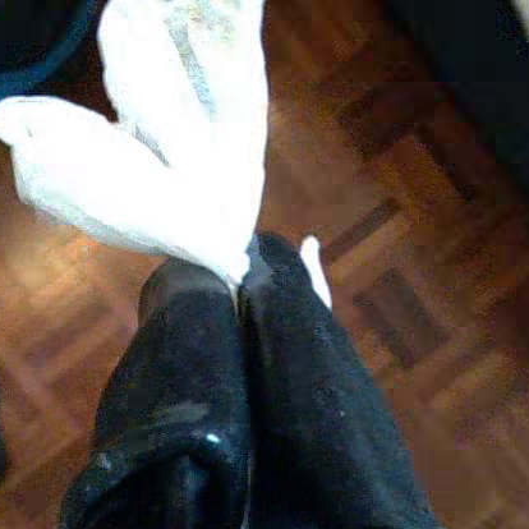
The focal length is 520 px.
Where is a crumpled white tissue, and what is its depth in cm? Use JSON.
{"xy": [160, 165], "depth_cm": 8.2}
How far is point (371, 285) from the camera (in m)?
0.730
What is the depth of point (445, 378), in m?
0.742
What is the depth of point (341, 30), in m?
0.686
